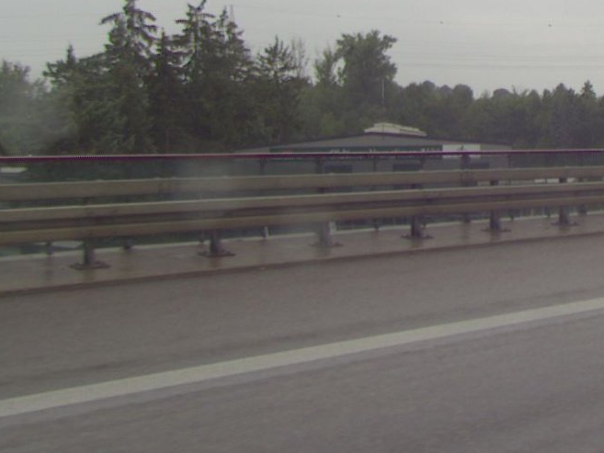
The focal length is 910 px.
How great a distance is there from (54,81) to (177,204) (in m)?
46.8

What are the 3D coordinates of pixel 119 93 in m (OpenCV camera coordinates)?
(-10.64, -7.80, 57.35)

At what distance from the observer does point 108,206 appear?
9.35m

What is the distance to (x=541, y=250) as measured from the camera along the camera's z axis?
10.5 metres

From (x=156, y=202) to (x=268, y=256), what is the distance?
124 centimetres

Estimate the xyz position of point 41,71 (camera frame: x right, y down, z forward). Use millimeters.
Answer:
(-13942, -8287, 53127)

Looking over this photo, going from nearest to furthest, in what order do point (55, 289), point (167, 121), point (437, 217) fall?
point (55, 289)
point (437, 217)
point (167, 121)

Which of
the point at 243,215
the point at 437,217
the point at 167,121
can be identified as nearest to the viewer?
the point at 243,215

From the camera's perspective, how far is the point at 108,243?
34.8 feet

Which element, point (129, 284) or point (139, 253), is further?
point (139, 253)

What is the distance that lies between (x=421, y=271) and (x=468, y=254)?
1321 millimetres

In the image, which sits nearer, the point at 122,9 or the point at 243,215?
the point at 243,215

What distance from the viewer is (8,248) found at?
33.1ft

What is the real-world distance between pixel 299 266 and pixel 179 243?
72.5 inches

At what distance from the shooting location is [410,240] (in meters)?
10.9

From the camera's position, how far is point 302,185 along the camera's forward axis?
10647mm

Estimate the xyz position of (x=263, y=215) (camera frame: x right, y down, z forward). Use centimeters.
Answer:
(-39, -12, 1016)

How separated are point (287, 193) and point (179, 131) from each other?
54158 millimetres

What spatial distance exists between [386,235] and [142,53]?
57166 mm

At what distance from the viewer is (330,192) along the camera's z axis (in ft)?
34.5

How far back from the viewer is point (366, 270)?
9300 mm

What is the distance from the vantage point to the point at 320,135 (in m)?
66.5
